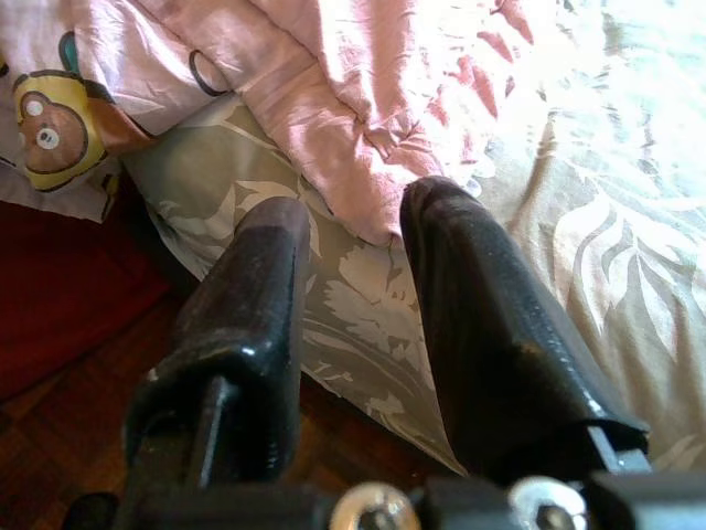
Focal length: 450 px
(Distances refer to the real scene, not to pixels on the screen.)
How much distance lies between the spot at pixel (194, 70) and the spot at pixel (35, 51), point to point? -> 10 cm.
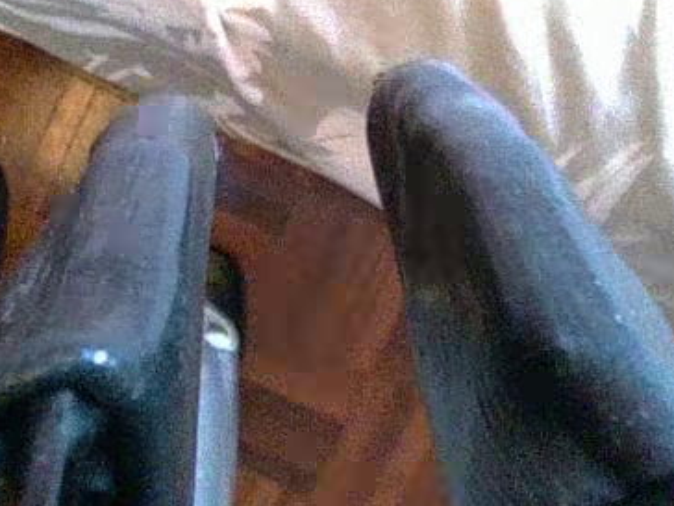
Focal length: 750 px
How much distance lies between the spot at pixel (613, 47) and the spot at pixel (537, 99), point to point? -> 3 cm.
